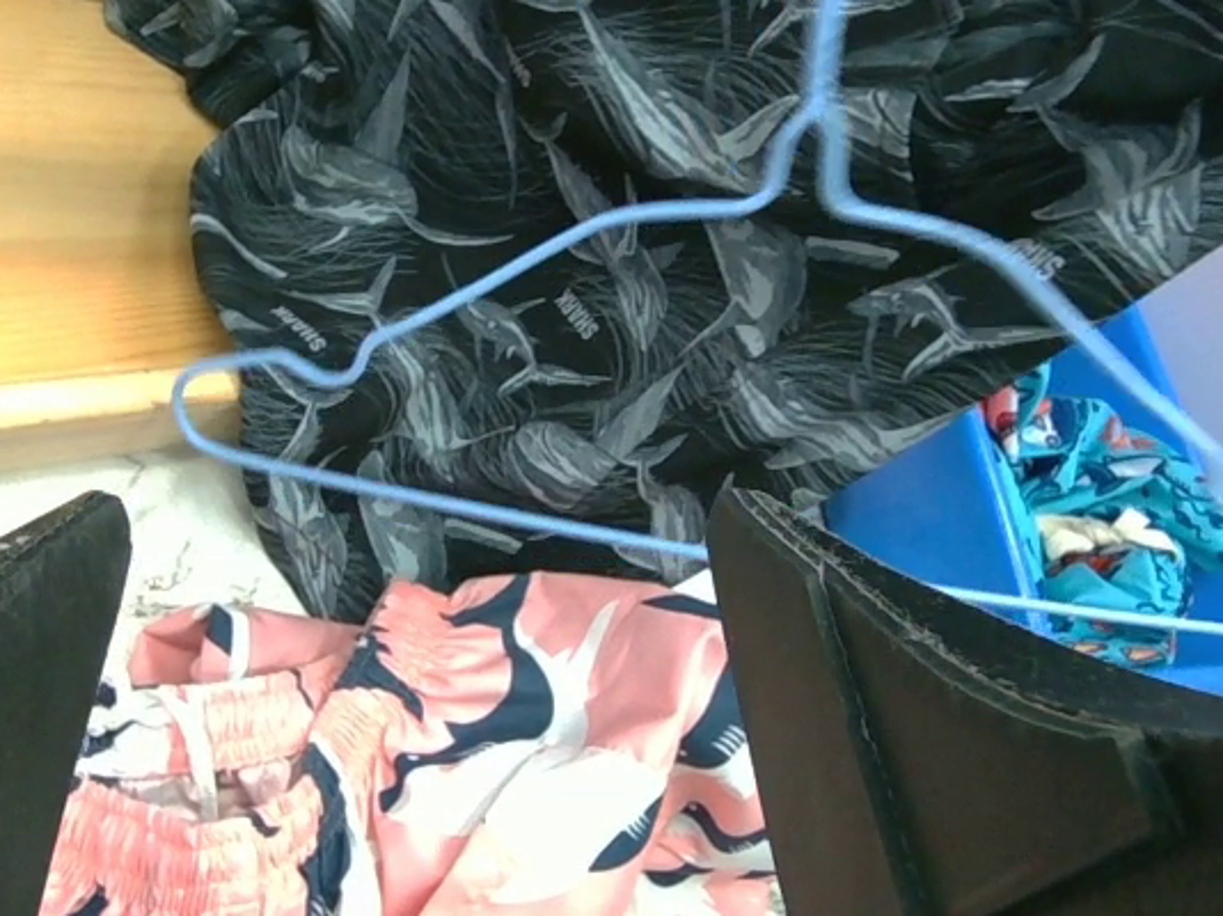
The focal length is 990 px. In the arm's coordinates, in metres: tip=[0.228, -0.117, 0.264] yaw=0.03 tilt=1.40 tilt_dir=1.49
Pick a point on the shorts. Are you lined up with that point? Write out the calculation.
Shorts: at (500, 766)
Spot straight below the gripper: (43, 742)
Error right in the picture ≈ 0.144 m
Error up in the picture ≈ -0.004 m
Picture right, in the arm's axes = (cos(yaw), sin(yaw)) = (cos(0.03), sin(0.03)) = (1.000, 0.030)
Picture up, in the arm's axes = (-sin(yaw), cos(yaw)) = (-0.030, 1.000)
Move = error right × picture right + error up × picture up = 0.144 × (1.000, 0.030) + (-0.004) × (-0.030, 1.000) = (0.144, 0.000) m
Goal = tip + move = (0.228, -0.117) + (0.144, 0.000) = (0.372, -0.117) m
Length of the move = √(0.144² + 0.000²) = 0.144 m
Lined up (within 0.02 m)? 0.144 ≥ 0.02, so no
